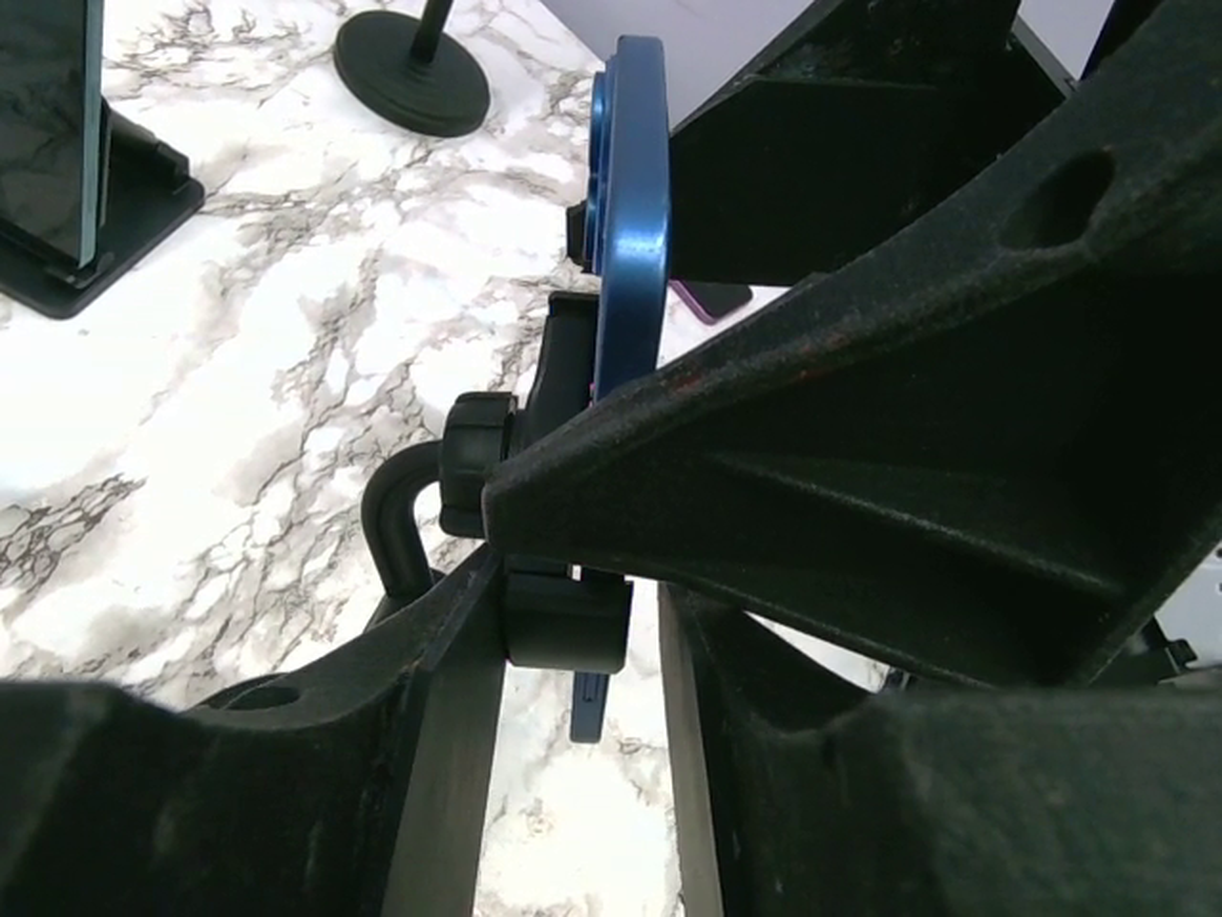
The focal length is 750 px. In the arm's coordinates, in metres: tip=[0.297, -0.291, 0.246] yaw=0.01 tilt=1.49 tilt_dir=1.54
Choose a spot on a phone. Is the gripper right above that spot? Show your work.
Phone: pixel (48, 37)
Spot straight below the gripper: (584, 561)
Error right in the image ≈ -0.176 m
Error up in the image ≈ 0.214 m
Image right, in the arm's axes = (cos(yaw), sin(yaw)) = (cos(0.01), sin(0.01)) = (1.000, 0.010)
Image up, in the arm's axes = (-sin(yaw), cos(yaw)) = (-0.010, 1.000)
Move = error right × image right + error up × image up = -0.176 × (1.000, 0.010) + 0.214 × (-0.010, 1.000) = (-0.178, 0.212) m
Target = tip + move = (0.297, -0.291) + (-0.178, 0.212) = (0.119, -0.079) m
Length of the move = √((-0.178)² + 0.212²) = 0.277 m
Lined up (within 0.02 m)? 0.277 ≥ 0.02, so no
